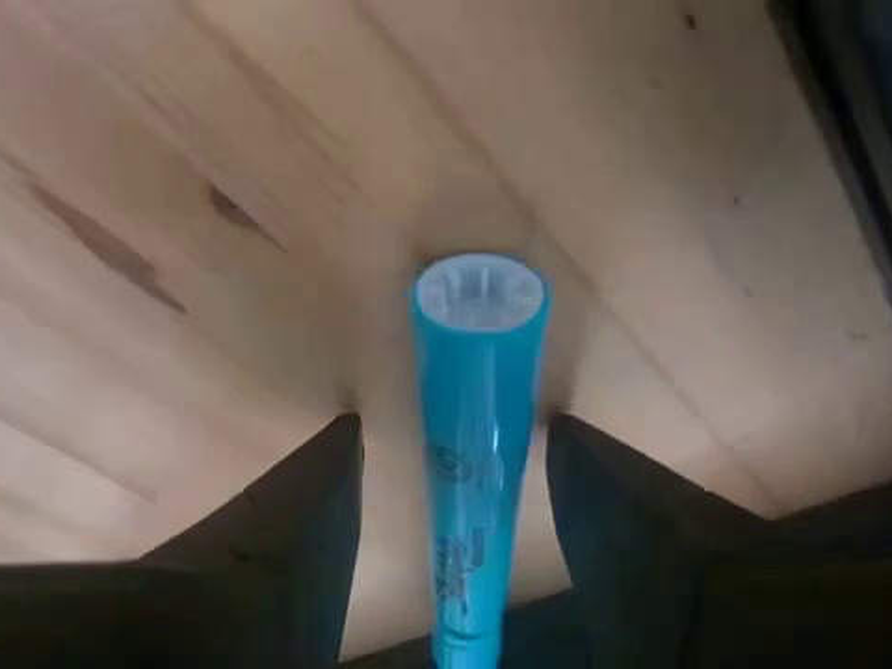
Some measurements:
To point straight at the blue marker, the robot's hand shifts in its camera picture up.
